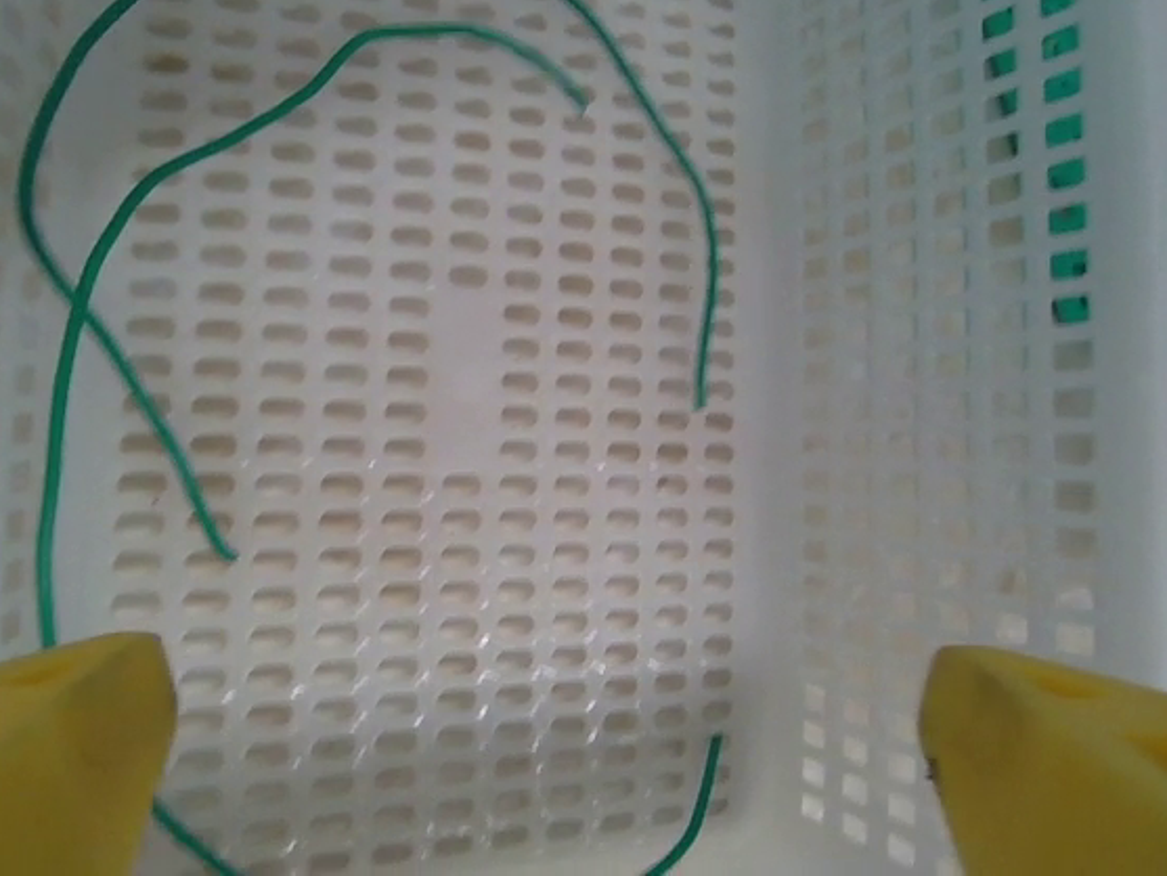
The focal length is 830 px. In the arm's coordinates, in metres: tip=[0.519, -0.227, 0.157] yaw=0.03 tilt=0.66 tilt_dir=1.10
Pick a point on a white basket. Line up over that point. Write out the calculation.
White basket: at (520, 577)
Going straight down, the gripper lands at: (371, 564)
Offset right in the picture ≈ 0.041 m
Offset up in the picture ≈ -0.005 m
Picture right, in the arm's axes = (cos(yaw), sin(yaw)) = (cos(0.03), sin(0.03)) = (1.000, 0.030)
Picture up, in the arm's axes = (-sin(yaw), cos(yaw)) = (-0.030, 1.000)
Move = offset right · picture right + offset up · picture up = 0.041 · (1.000, 0.030) + (-0.005) · (-0.030, 1.000) = (0.041, -0.004) m
New position = tip + move = (0.519, -0.227) + (0.041, -0.004) = (0.560, -0.231) m
Distance to move = √(0.041² + (-0.004)²) = 0.041 m
Lined up to begin with (within 0.02 m)? 0.041 ≥ 0.02, so no
